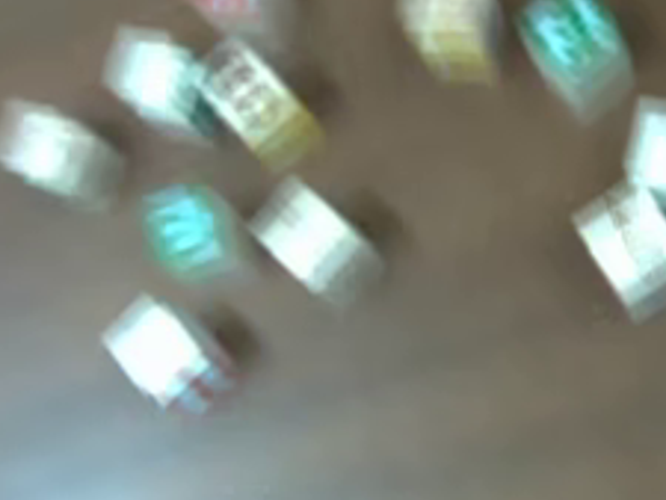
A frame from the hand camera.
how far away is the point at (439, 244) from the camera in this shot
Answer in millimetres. 417 mm, roughly.
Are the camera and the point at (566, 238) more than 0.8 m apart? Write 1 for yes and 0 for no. 0
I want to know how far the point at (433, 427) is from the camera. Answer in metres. I'd estimate 0.395 m.
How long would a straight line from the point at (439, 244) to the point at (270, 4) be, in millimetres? Close to 149 mm.
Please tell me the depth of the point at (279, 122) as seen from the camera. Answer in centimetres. About 44.9 cm from the camera.
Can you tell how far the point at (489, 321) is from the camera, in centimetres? Somewhere near 39.9 cm.
